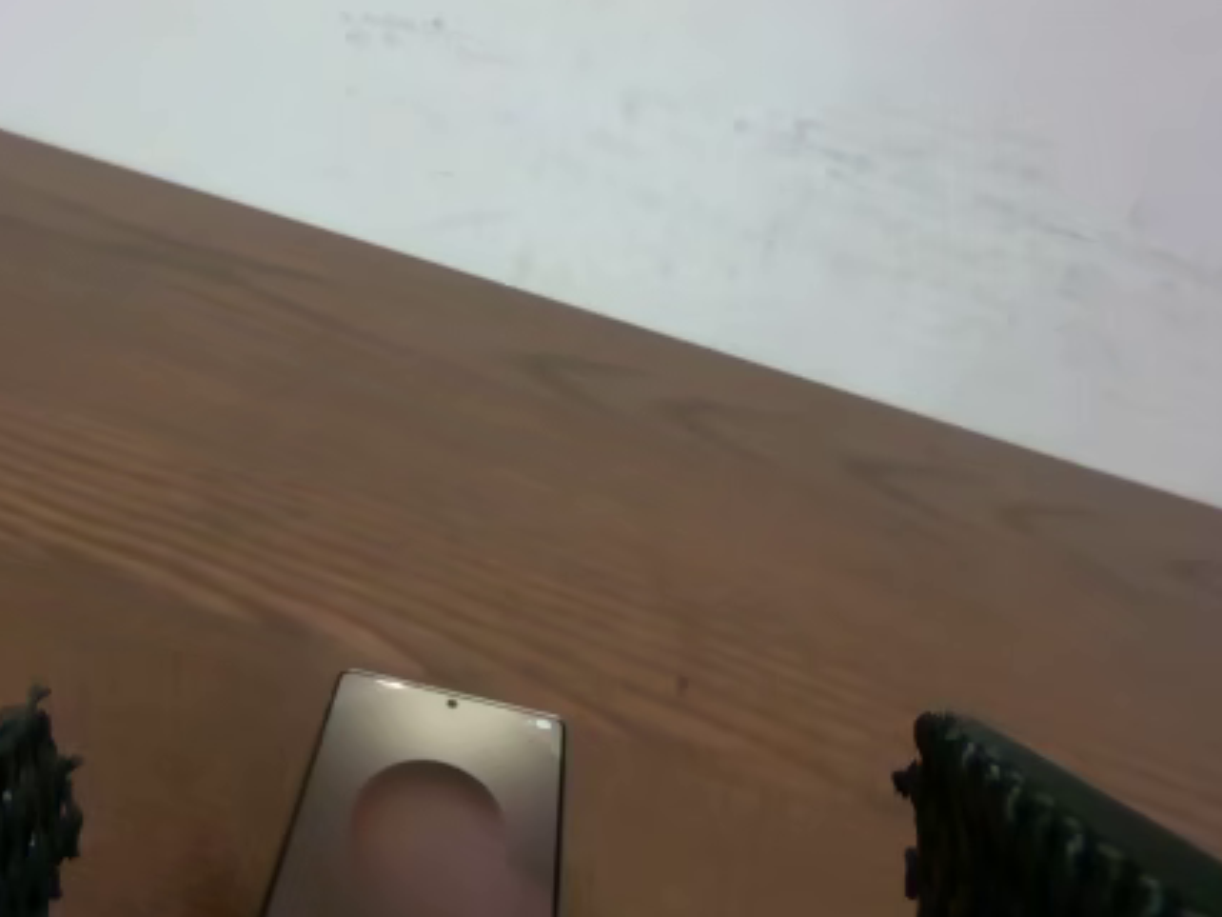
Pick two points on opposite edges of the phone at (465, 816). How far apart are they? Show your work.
Physical span ≈ 8.0 cm
Edges: (294, 809), (560, 820)
Apparent span = √((560 - 294)² + (820 - 809)²) = 266 px
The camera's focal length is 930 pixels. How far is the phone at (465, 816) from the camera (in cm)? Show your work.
Depth = focal length × physical span / apparent span = 930 × 8.0 / 266 = 28.0 cm
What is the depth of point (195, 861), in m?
0.246
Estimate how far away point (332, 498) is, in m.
0.389
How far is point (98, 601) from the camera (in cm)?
31.0
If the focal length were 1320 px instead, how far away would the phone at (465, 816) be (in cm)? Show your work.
Depth = focal length × physical span / apparent span = 1320 × 8.0 / 266 = 39.7 cm
